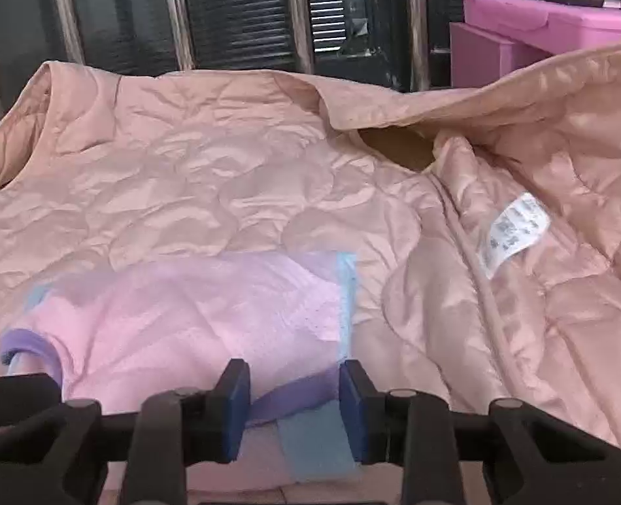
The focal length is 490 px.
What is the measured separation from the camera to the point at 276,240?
0.30 m

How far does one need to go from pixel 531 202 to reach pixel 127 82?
467 millimetres

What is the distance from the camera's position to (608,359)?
185 mm

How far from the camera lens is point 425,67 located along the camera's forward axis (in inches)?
21.02

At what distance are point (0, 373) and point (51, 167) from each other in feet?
1.06

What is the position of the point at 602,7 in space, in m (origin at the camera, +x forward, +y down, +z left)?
(0.314, -0.202, -0.242)

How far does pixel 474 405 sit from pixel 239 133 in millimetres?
373

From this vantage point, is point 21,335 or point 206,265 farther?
point 206,265

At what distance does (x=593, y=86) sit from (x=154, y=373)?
28.3 cm

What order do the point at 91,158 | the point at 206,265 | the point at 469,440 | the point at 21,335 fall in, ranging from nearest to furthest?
the point at 469,440, the point at 21,335, the point at 206,265, the point at 91,158

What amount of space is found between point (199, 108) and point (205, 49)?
8.1 cm

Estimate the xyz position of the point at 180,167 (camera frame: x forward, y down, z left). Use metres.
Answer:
(0.414, -0.075, 0.114)

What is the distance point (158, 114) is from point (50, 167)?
13.6 centimetres

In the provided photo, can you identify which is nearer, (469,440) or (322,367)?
(469,440)

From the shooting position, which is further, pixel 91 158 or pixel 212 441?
pixel 91 158

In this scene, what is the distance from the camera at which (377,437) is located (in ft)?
0.31

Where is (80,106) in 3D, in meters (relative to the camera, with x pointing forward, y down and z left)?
(0.486, -0.163, 0.255)

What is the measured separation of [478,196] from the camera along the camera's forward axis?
0.27 metres

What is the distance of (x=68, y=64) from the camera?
1.563 feet

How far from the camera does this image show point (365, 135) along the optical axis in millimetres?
413

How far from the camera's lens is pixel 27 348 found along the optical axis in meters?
0.18

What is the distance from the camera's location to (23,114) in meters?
0.47

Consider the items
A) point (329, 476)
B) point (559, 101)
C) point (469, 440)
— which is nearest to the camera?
point (469, 440)
